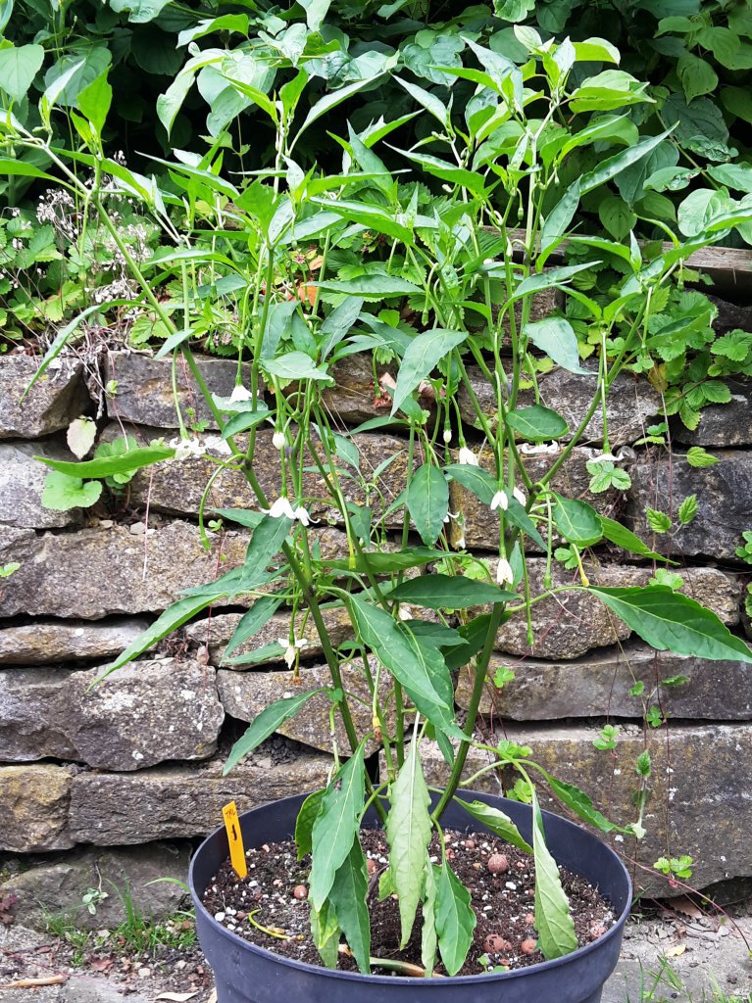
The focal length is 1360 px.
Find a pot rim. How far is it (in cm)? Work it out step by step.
Pixel: (417, 980)
Edge pixels: (197, 909), (622, 924)
Apparent span = sqrt((622 - 197)^2 + (924 - 909)^2) = 425 px
True span ≈ 28.4 cm
Depth = focal length * true span / apparent span = 1360 * 28.4 / 425 = 90.9 cm
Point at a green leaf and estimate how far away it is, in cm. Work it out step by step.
Pixel: (408, 835)
Edge pixels: (404, 946), (414, 738)
Apparent span = sqrt((414 - 404)^2 + (946 - 738)^2) = 208 px
True span ≈ 13.9 cm
Depth = focal length * true span / apparent span = 1360 * 13.9 / 208 = 90.9 cm
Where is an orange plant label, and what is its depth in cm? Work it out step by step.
Pixel: (235, 839)
Edge pixels: (230, 801), (242, 877)
Apparent span = sqrt((242 - 230)^2 + (877 - 801)^2) = 77 px
True span ≈ 6.0 cm
Depth = focal length * true span / apparent span = 1360 * 6.0 / 77 = 106.0 cm
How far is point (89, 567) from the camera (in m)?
1.265
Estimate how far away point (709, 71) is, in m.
1.304
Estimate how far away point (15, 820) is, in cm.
126.1
